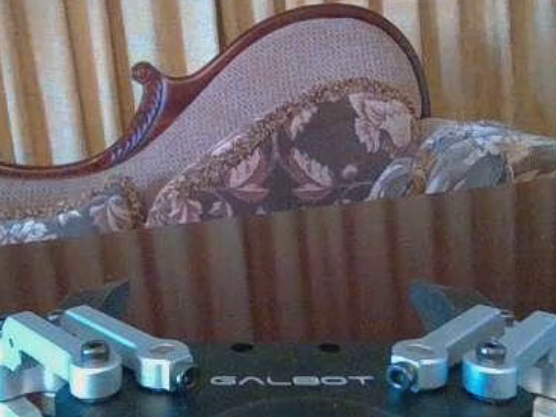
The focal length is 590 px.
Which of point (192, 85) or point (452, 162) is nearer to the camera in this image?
point (452, 162)

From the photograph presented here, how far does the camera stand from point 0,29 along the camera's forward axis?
79.52 inches

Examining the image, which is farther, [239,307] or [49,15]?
[49,15]

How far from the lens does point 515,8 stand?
2.295 meters

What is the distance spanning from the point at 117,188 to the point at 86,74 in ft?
2.606

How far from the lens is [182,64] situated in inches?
84.47

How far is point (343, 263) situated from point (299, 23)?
1.369m

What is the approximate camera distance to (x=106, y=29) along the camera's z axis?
2.073 metres

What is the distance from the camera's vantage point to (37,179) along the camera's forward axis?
5.335 feet

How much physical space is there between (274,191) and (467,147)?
0.531 metres

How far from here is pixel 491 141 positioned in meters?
1.281

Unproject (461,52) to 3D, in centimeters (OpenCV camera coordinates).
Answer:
(71.8, -61.5, 230.8)

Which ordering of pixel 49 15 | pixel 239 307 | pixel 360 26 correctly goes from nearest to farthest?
pixel 239 307, pixel 360 26, pixel 49 15

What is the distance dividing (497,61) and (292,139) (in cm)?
127.3

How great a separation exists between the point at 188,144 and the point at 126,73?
2.153 ft

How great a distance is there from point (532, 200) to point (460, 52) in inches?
77.25

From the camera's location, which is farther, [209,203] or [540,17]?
[540,17]

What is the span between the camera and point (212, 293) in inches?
14.66

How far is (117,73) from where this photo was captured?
2.119 meters

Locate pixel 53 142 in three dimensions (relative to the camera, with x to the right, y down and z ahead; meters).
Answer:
(-0.841, -0.246, 2.155)

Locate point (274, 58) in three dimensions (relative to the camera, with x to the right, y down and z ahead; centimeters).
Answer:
(-1.1, -42.3, 163.4)

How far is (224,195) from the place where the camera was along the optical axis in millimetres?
1429

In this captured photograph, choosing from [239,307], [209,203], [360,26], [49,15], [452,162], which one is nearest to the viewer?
[239,307]
